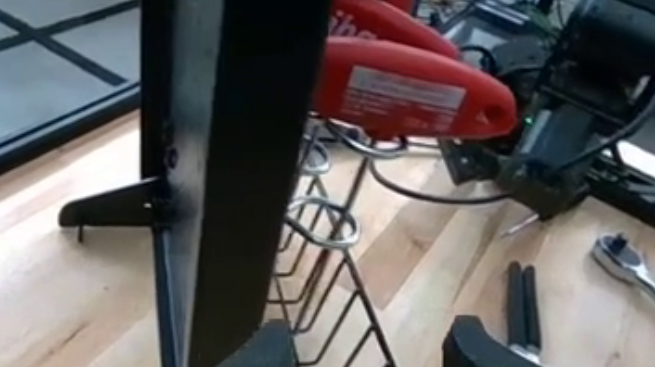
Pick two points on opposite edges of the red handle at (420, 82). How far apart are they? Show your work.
Physical size: about 2.4 cm
Edge pixels: (410, 136), (427, 52)
Size in pixels = sqrt((427 - 410)^2 + (136 - 52)^2) = 86 px
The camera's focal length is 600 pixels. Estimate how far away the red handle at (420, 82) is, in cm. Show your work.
Distance = focal length * physical size / size in pixels = 600 * 2.4 / 86 = 16.7 cm
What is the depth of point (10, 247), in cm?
43.9
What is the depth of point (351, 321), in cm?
46.3
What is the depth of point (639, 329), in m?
0.529
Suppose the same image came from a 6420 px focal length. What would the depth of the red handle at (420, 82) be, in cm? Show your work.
Distance = focal length * physical size / size in pixels = 6420 * 2.4 / 86 = 179.2 cm
